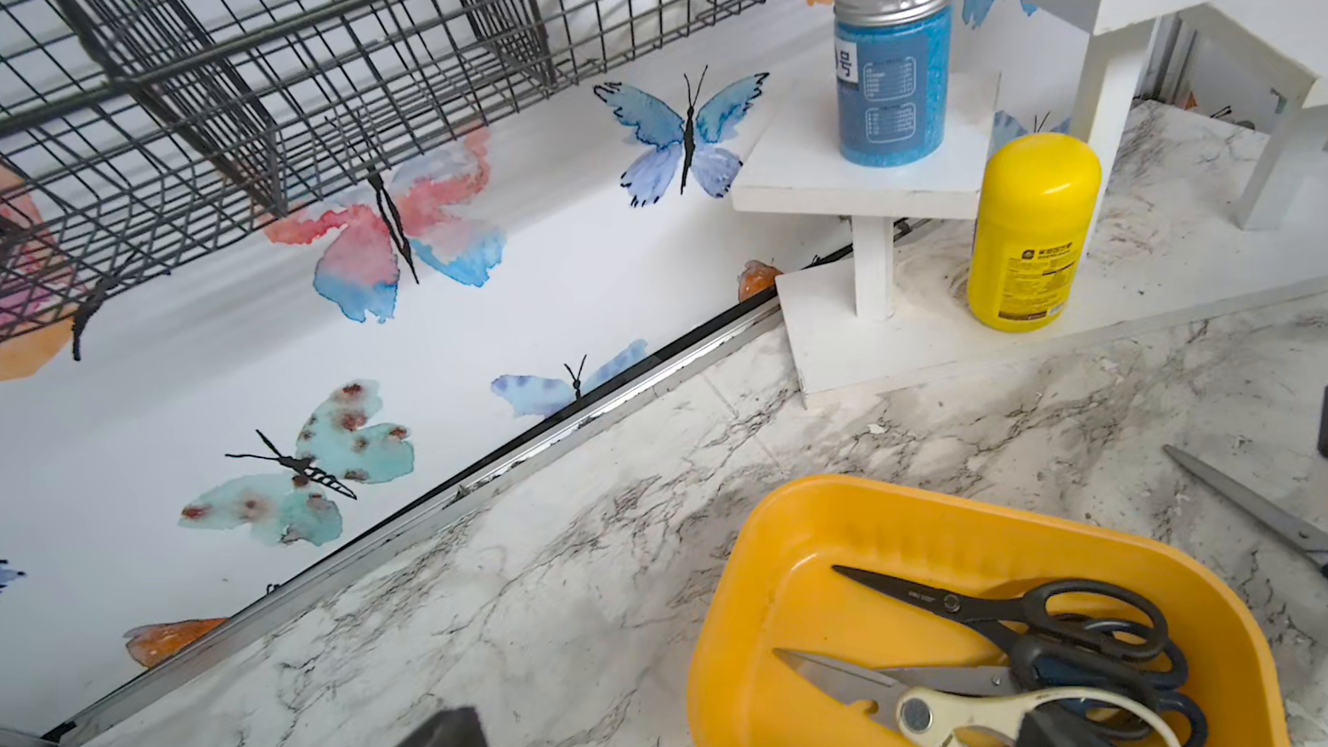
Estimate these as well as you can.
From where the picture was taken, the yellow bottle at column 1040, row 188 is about 0.364m away.
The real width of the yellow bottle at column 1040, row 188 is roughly 0.071m.
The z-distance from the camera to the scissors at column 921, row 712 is 0.303m.
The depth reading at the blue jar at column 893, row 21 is 0.297m.
